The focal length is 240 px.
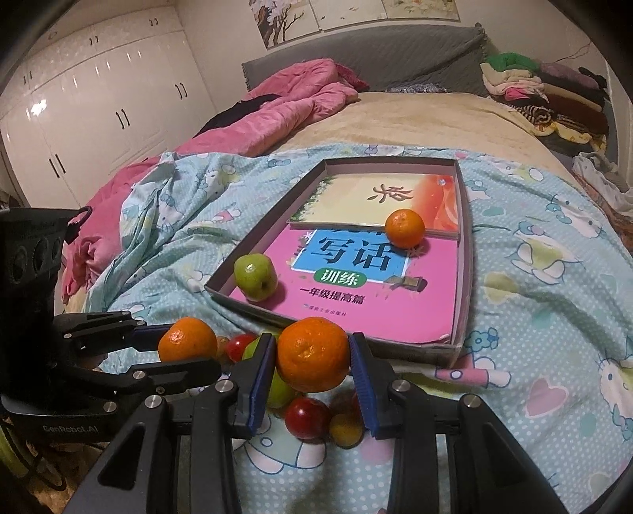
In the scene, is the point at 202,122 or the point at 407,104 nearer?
the point at 407,104

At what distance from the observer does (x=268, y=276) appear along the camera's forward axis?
0.21 meters

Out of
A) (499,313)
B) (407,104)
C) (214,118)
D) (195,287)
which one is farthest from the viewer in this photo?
(214,118)

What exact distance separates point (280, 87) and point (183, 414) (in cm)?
194.4

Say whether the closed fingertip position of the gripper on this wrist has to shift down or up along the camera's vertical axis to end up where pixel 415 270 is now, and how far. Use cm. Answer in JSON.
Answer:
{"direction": "up", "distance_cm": 4.2}

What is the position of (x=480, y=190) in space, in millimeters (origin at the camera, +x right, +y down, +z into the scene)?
(234, -122, 267)

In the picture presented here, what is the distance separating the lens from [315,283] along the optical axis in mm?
227

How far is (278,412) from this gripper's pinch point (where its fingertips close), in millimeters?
78

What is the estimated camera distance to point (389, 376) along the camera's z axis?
8.5 cm

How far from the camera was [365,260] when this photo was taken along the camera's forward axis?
9.06 inches

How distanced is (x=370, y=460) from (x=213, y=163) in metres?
0.59

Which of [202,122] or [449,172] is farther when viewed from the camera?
[202,122]

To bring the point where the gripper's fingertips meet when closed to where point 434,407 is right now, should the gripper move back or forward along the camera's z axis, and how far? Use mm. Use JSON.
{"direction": "back", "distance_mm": 62}

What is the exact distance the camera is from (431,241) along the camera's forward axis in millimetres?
224

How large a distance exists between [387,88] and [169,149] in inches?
83.06

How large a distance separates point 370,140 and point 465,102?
0.77 metres

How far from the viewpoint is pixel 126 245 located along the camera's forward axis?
1.125ft

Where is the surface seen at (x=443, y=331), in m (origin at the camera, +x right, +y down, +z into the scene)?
(0.092, 0.039, 0.153)

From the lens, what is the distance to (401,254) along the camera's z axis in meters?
0.22

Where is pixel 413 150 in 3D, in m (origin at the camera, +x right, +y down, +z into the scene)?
(0.188, -0.240, 0.386)

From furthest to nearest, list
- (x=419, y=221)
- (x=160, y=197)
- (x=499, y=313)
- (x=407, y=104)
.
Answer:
(x=407, y=104) → (x=160, y=197) → (x=419, y=221) → (x=499, y=313)

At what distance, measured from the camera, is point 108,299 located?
0.993 feet

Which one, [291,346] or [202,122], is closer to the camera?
[291,346]

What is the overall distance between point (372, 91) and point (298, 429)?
2.08 meters

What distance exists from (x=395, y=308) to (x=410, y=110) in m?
0.89

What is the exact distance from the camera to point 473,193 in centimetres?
26.6

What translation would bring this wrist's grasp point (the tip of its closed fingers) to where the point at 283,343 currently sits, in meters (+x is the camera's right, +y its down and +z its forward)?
(-0.016, -0.004, -0.015)
